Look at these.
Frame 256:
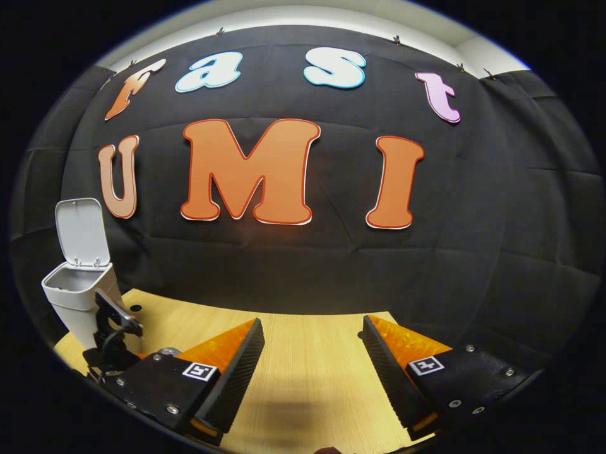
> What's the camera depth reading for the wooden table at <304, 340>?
52.6 cm, roughly.
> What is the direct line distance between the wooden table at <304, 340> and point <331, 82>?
roughly 87.1 cm
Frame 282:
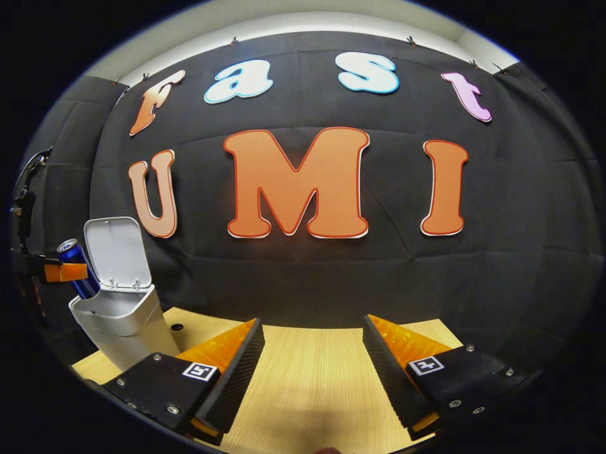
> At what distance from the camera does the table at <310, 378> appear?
It's about 37.8 cm away.
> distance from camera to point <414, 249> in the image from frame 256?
Its depth is about 58.7 cm.
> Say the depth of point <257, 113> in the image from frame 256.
It's roughly 44.8 cm from the lens.
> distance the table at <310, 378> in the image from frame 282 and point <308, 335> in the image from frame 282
21.3 cm or so.
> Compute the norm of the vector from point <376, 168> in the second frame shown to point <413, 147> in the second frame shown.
I get 13.3 cm.
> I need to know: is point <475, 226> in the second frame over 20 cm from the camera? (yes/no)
yes
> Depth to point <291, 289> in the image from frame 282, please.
About 57.2 cm from the camera.
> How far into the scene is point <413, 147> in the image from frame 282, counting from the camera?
Around 43.3 cm.
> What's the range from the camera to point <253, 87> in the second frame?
Its depth is about 45.6 cm.
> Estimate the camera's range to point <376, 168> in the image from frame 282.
45.8 cm.
